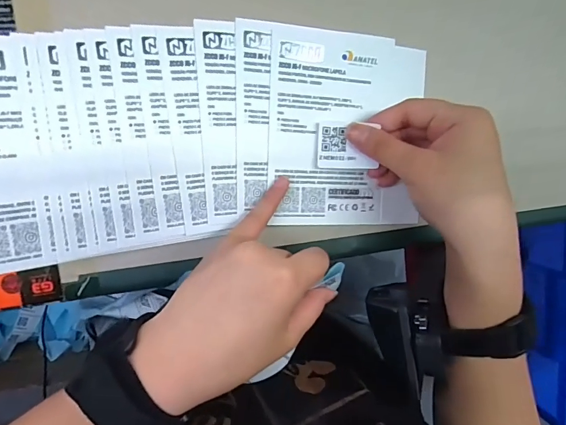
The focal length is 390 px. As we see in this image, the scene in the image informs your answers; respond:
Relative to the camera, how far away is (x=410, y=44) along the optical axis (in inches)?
20.50

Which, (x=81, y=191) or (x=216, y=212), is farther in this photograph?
(x=216, y=212)

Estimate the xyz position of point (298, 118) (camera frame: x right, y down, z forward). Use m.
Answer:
(0.010, -0.059, 0.246)

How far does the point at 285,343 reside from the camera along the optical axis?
0.662ft

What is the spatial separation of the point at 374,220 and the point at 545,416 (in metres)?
0.44

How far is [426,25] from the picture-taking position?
0.50 metres

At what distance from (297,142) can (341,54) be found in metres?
0.06

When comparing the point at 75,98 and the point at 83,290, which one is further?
the point at 83,290

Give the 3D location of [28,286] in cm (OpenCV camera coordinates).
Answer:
(-16.1, 4.7, 24.6)

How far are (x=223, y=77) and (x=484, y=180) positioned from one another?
0.16 meters

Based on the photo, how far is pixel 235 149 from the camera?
23.8cm

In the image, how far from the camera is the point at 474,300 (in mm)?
219

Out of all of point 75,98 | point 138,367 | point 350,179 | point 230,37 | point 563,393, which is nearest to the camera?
point 138,367

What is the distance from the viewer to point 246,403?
0.800ft

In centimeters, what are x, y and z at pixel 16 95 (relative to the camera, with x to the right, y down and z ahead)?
(-13.9, -6.1, 20.2)

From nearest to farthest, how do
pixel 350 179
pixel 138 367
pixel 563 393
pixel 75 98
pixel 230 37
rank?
pixel 138 367 < pixel 75 98 < pixel 230 37 < pixel 350 179 < pixel 563 393

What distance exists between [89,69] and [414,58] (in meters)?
0.21

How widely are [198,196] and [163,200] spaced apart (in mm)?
20

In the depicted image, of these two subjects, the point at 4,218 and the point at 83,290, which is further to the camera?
the point at 83,290

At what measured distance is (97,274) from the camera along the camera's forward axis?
253 millimetres

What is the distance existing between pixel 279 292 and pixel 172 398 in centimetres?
6.9

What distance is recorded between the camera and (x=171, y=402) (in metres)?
0.18

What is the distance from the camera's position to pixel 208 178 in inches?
9.22
